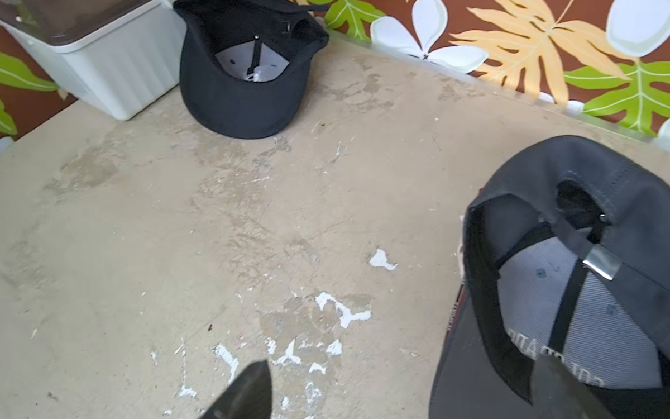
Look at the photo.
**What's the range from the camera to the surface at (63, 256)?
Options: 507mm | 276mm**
507mm

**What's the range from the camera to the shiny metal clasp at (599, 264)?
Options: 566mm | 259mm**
259mm

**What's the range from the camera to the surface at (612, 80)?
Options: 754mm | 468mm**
468mm

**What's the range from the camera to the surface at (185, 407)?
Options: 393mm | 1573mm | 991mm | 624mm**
393mm

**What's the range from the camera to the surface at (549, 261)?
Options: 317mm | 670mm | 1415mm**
317mm

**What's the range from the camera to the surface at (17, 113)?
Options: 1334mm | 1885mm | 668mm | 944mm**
668mm

